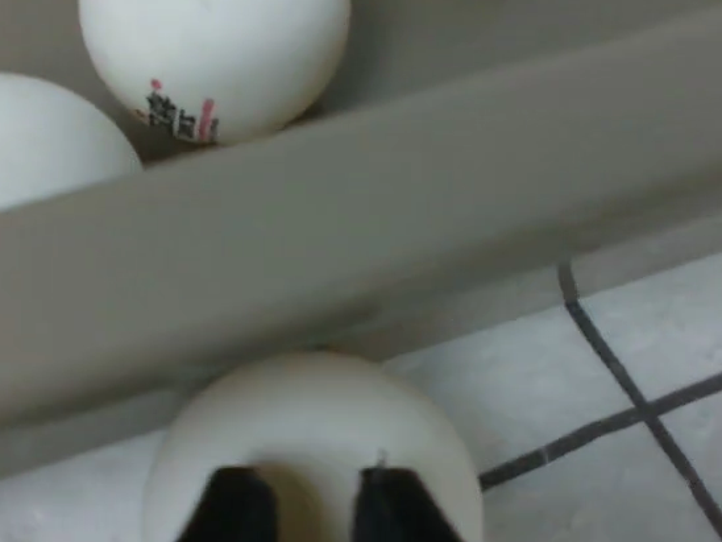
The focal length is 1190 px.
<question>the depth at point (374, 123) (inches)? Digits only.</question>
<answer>3.2</answer>
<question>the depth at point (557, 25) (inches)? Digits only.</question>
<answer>8.0</answer>
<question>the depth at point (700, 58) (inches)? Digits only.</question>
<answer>3.4</answer>
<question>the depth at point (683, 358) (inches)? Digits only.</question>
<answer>6.9</answer>
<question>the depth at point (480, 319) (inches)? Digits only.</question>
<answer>6.5</answer>
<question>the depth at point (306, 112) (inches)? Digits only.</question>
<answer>7.4</answer>
